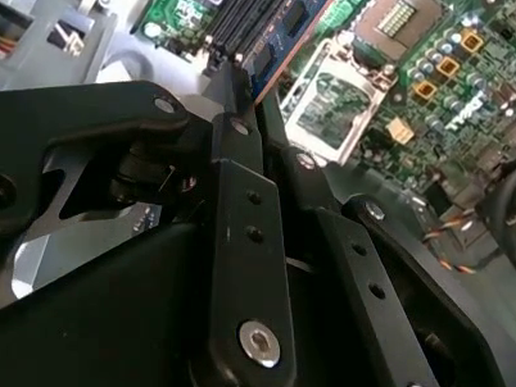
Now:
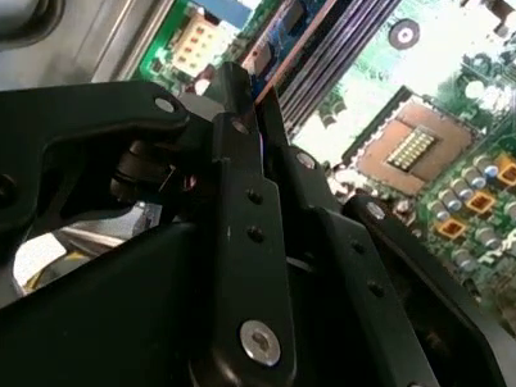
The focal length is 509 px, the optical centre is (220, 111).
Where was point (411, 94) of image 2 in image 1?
out of view
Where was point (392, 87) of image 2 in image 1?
out of view
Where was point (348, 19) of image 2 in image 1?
out of view
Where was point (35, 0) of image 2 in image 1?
out of view
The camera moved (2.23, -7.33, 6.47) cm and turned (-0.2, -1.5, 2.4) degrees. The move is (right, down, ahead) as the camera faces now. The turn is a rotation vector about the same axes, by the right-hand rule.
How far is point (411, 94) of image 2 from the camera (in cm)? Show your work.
Match in image 1: out of view, so can't triangulate
Depth: about 20.2 cm
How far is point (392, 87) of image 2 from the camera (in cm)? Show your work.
Match in image 1: out of view, so can't triangulate
Depth: about 20.0 cm
